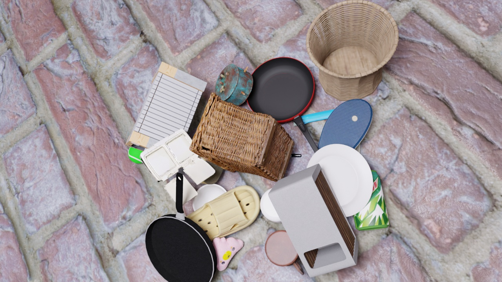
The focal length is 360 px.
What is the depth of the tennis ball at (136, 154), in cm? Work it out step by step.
Edges: (135, 147), (135, 163)
Actual size ≈ 5.0 cm
Size in the image = 163 - 147 = 16 px
Depth = focal length × actual size / size in the image = 360 × 5.0 / 16 = 112.5 cm
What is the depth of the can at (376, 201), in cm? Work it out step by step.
Edges: (371, 170), (383, 228)
Actual size ≈ 15.3 cm
Size in the image = √((383 - 371)² + (228 - 170)²) = 59 px
Depth = focal length × actual size / size in the image = 360 × 15.3 / 59 = 93.4 cm
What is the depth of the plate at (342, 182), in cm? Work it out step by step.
Edges: (319, 149), (364, 207)
Actual size ≈ 19.0 cm
Size in the image = √((364 - 319)² + (207 - 149)²) = 73 px
Depth = focal length × actual size / size in the image = 360 × 19.0 / 73 = 93.7 cm
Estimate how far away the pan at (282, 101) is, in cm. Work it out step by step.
Edges: (264, 62), (315, 151)
Actual size ≈ 30.3 cm
Size in the image = √((315 - 264)² + (151 - 62)²) = 103 px
Depth = focal length × actual size / size in the image = 360 × 30.3 / 103 = 105.9 cm
